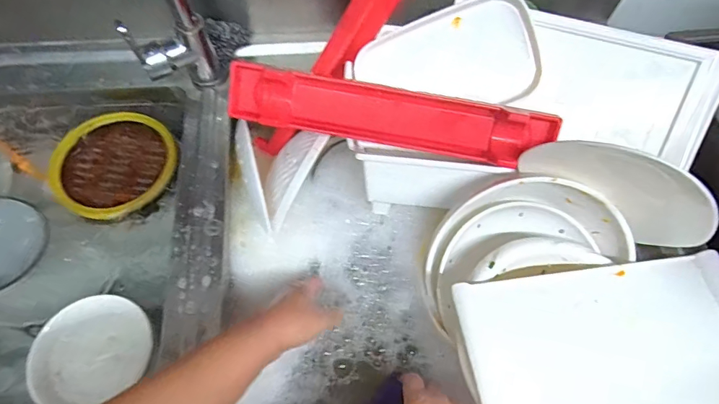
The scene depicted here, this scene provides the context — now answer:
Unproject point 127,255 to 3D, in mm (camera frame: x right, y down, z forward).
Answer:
(-293, 68, 577)

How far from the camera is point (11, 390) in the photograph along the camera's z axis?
495 mm

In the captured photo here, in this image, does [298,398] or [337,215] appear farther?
[337,215]

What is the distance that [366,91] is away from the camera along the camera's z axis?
559 millimetres

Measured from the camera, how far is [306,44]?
703 millimetres

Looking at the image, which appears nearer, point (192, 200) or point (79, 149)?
point (192, 200)

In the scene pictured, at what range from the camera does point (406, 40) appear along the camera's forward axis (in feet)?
1.93

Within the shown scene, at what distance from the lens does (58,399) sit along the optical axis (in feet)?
1.66

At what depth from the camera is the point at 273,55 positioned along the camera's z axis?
68.9 centimetres

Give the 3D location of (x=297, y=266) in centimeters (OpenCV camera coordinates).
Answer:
(-8.0, 8.4, 59.2)

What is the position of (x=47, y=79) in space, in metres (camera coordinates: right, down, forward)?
(-0.448, -0.175, 0.654)

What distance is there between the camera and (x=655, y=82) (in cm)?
55.0

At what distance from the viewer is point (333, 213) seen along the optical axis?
621 mm

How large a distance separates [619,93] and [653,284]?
9.45 inches

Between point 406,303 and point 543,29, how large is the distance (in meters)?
0.41

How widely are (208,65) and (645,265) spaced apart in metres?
0.62

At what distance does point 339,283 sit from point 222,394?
23.2 cm

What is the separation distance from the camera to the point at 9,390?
49.5 cm

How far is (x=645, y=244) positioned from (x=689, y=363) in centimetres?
14.4

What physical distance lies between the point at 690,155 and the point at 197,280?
0.60m
